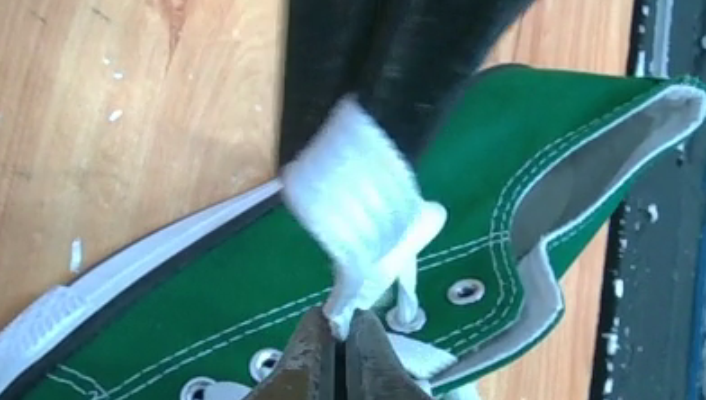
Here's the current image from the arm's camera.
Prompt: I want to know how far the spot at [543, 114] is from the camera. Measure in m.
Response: 0.235 m

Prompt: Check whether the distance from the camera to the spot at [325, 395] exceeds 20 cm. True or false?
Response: false

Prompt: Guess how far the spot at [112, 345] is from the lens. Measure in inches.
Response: 6.7 in

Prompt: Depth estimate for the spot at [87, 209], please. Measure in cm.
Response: 19.9 cm

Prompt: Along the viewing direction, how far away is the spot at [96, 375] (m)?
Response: 0.164 m

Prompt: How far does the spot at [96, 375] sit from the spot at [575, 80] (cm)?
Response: 16.6 cm

